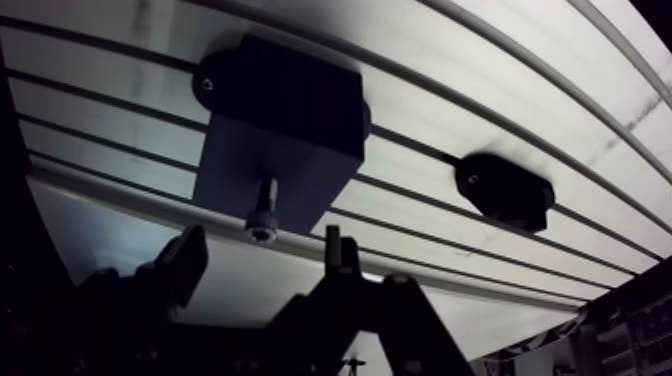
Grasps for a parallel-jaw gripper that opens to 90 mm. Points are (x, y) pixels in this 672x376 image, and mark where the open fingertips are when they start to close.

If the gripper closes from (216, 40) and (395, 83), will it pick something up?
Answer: No

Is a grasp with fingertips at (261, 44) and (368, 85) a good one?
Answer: No

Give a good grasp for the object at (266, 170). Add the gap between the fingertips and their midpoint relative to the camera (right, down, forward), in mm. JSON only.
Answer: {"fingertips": [[188, 151], [356, 194]], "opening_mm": 88, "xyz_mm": [-29, -12, 188]}

